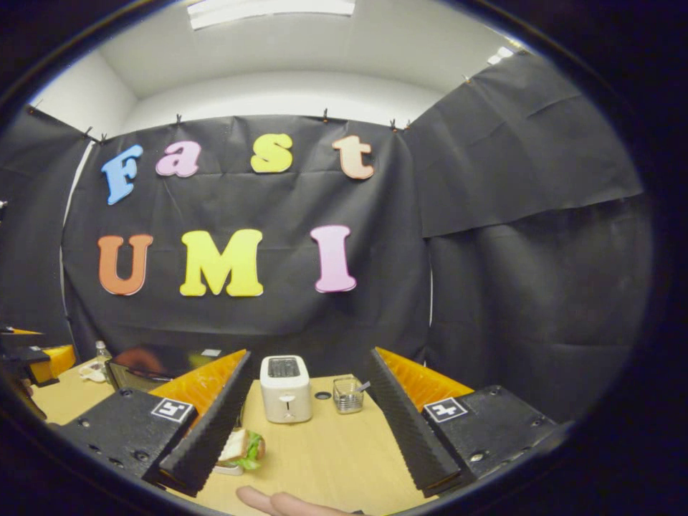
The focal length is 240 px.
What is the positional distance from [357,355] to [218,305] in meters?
0.626

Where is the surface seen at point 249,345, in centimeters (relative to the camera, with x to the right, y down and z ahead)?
(-36.9, 40.0, 80.6)

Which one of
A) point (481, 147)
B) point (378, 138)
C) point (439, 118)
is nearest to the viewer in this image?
point (481, 147)

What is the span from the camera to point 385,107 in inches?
48.86

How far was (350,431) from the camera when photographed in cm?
41.4

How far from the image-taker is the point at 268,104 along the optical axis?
1.023 m

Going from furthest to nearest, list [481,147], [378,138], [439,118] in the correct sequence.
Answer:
[378,138] > [439,118] > [481,147]

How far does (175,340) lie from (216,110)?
54.90 inches

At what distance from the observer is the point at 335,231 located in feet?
3.186

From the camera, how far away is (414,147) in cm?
109.5

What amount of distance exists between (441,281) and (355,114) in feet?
3.845

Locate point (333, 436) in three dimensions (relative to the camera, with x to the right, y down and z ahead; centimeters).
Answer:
(0.2, 47.9, 39.2)

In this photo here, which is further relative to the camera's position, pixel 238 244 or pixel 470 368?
pixel 238 244

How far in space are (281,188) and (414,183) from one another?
0.672 meters

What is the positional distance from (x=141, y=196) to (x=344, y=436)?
128.9cm

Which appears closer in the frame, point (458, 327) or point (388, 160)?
point (458, 327)

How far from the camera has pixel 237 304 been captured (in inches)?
32.71

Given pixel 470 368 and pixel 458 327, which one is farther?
pixel 458 327

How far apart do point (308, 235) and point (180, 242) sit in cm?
56.1

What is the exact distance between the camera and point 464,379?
2.266 feet

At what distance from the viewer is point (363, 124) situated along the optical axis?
1.141 meters

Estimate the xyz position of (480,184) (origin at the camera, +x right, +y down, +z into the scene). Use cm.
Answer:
(52.3, -30.5, 70.9)

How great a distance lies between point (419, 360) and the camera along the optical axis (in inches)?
37.73
